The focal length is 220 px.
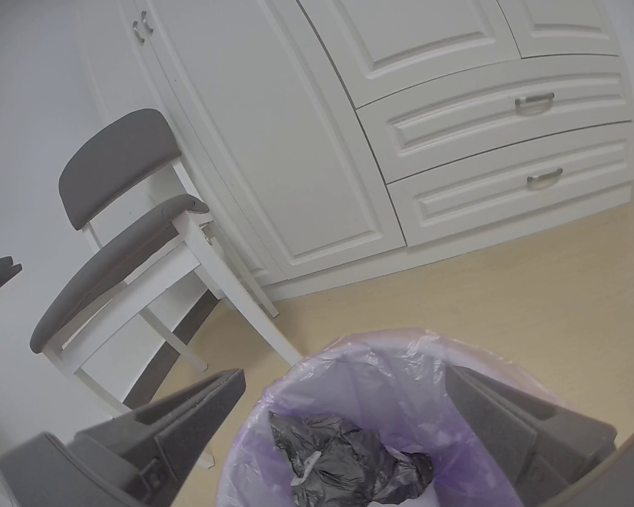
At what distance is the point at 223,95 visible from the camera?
46.0cm

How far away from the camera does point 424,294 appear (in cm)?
50.0

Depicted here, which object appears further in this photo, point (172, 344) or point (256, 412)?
point (172, 344)

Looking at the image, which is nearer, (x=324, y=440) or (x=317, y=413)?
(x=324, y=440)

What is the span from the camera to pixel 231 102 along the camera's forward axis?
0.468 metres

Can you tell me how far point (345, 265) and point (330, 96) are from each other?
456mm

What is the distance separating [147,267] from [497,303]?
62.2 cm

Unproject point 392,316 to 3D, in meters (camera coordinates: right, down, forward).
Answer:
(0.182, 0.153, 0.498)

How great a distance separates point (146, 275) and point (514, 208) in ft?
2.467

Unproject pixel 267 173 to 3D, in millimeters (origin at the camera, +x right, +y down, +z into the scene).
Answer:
(-131, -207, 551)

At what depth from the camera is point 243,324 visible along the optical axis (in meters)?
0.812

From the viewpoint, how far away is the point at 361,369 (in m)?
0.173

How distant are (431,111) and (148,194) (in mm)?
923

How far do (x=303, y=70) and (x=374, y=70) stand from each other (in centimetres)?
15.1

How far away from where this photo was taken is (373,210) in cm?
53.2

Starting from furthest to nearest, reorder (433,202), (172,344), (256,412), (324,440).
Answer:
(172,344)
(433,202)
(256,412)
(324,440)

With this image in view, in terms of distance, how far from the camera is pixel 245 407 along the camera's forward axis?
0.465 m

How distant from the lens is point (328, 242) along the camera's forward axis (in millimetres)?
619

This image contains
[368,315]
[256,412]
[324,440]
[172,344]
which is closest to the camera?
[324,440]

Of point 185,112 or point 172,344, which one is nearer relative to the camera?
point 185,112

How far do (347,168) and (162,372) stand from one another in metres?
1.038

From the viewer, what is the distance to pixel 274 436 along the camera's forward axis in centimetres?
15.8

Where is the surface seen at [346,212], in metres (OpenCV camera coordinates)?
(0.076, -0.105, 0.555)
